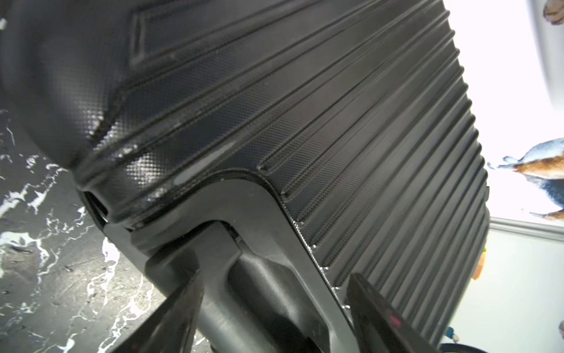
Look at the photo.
Input: What's the distance from my viewpoint to pixel 173,339?
A) 6.8 cm
B) 11.7 cm
Output: A) 6.8 cm
Input: Work out how far pixel 401,329 is from the camera's viewpoint.
A) 6.5 cm
B) 10.0 cm
Output: A) 6.5 cm
Input: Find the depth of pixel 330,55.
A) 7.7 cm
B) 13.9 cm
Output: B) 13.9 cm
Input: What's the depth to pixel 407,89?
A) 20.1 cm
B) 12.9 cm
Output: A) 20.1 cm
Input: I want to know how far pixel 383,43 is from the camera.
A) 11.4 cm
B) 27.7 cm
C) 17.8 cm
Output: C) 17.8 cm
